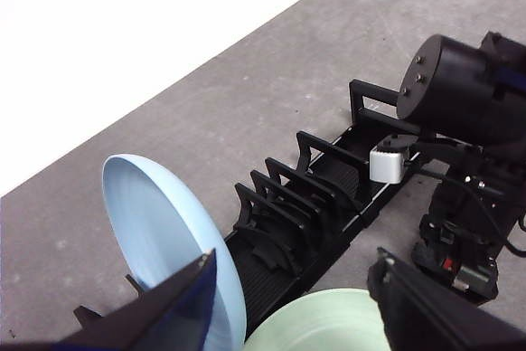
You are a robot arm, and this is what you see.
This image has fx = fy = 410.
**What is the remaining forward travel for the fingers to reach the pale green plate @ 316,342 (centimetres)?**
approximately 19.2 cm

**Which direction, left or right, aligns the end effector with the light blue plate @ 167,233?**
left

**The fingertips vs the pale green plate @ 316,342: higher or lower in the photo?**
higher

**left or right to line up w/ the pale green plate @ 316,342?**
right

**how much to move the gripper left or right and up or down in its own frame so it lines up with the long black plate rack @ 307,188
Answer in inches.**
0.5 in to the right; 3.3 in down

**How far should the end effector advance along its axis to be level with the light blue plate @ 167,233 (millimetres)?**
approximately 228 mm

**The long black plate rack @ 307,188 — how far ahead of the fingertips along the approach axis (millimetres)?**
approximately 277 mm

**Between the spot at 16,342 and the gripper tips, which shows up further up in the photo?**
the gripper tips

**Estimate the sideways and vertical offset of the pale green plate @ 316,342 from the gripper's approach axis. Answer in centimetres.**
1.9 cm to the right; 20.5 cm down

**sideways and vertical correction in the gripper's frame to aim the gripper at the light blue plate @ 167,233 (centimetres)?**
12.0 cm to the left; 11.0 cm down

